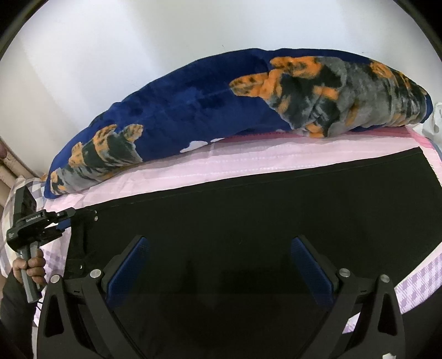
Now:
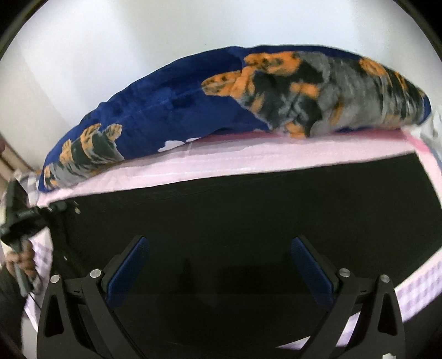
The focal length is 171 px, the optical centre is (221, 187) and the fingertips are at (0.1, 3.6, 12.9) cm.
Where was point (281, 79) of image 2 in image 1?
[305, 82]
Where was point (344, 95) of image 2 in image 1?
[359, 97]
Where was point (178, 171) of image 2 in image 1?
[203, 172]
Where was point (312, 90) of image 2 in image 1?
[332, 93]
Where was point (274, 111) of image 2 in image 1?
[298, 112]
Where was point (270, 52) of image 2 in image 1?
[293, 56]
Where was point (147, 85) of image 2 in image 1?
[169, 84]
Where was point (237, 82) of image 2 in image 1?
[265, 83]
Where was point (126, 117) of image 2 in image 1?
[147, 117]
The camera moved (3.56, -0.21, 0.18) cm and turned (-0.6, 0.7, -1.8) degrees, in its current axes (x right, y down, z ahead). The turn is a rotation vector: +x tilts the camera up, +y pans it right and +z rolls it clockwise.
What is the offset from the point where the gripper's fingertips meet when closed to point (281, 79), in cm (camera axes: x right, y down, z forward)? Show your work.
Match in image 1: (305, 82)
Lens distortion: too large to triangulate
Depth ≈ 15.8 cm
Right of the camera ≈ 7.0 cm
Down from the camera ≈ -12.4 cm
From the fingertips = (right, down, depth) − fingertips = (7.0, -12.4, 15.8) − (0.1, 3.6, 12.9) = (6.9, -16.0, 2.9) cm
If I closed now, would that point be between the fingertips? no
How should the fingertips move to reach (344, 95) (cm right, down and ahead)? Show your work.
Match in image 1: (359, 97)
Lens distortion: too large to triangulate
Depth ≈ 15.2 cm
Right of the camera ≈ 15.9 cm
Down from the camera ≈ -12.0 cm
From the fingertips = (right, down, depth) − fingertips = (15.9, -12.0, 15.2) − (0.1, 3.6, 12.9) = (15.8, -15.6, 2.3) cm
If I closed now, would that point be between the fingertips? no
